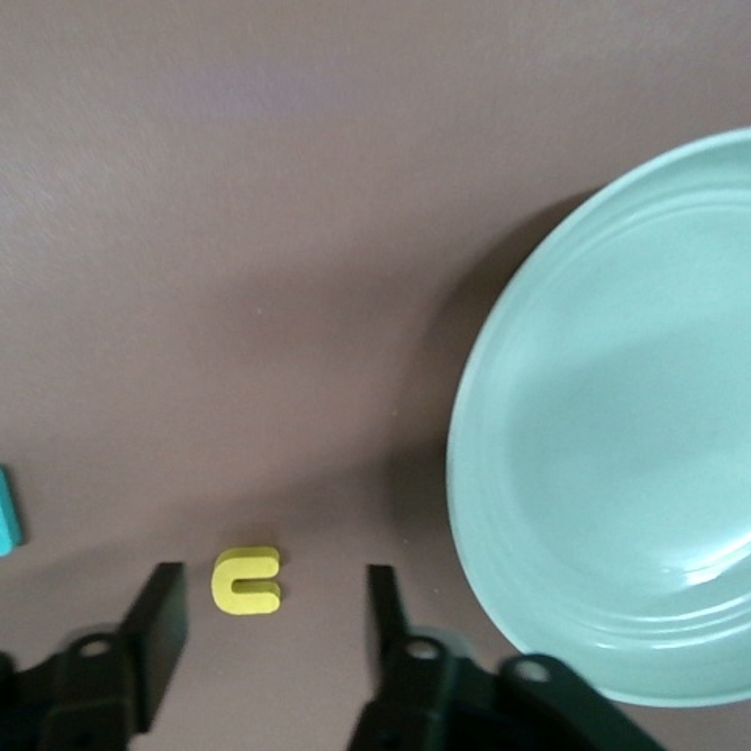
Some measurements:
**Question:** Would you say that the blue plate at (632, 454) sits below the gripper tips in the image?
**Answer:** no

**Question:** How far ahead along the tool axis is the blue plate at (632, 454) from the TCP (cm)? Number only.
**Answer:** 5.5

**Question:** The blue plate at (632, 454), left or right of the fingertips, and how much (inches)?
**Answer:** right 4.9

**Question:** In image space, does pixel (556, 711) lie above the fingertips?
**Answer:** no

